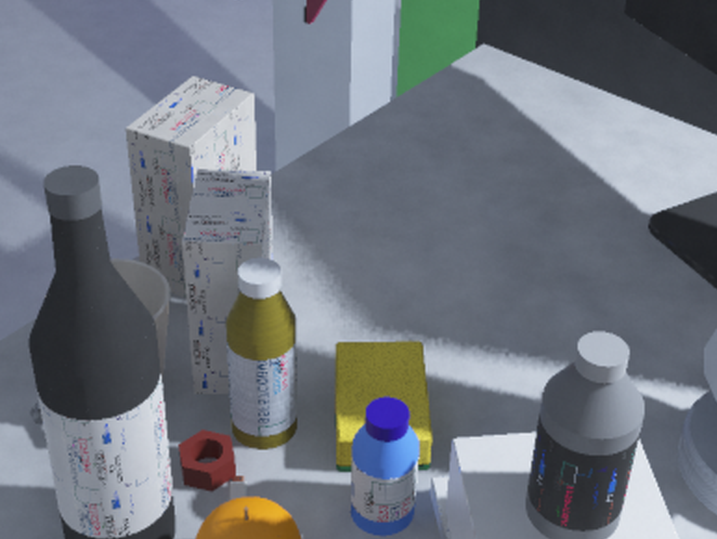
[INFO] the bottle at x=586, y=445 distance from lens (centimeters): 69.4
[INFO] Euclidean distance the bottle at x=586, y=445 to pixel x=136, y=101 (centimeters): 225.9
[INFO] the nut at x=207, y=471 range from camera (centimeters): 88.8
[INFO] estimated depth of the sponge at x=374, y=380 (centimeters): 94.3
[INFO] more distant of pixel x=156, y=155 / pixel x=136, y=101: pixel x=136, y=101
